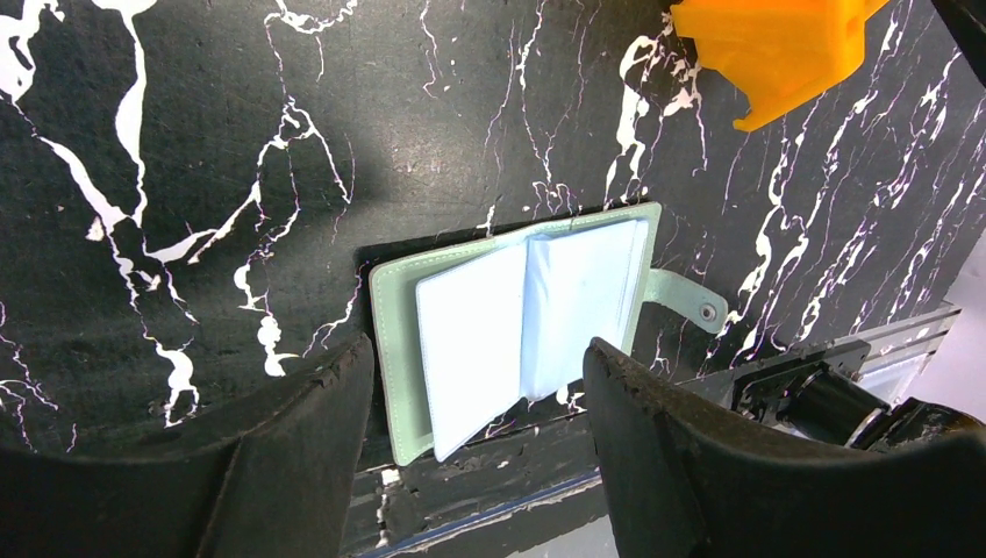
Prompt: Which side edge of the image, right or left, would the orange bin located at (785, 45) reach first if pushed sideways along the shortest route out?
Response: Right

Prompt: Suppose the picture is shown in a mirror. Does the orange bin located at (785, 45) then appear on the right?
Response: No

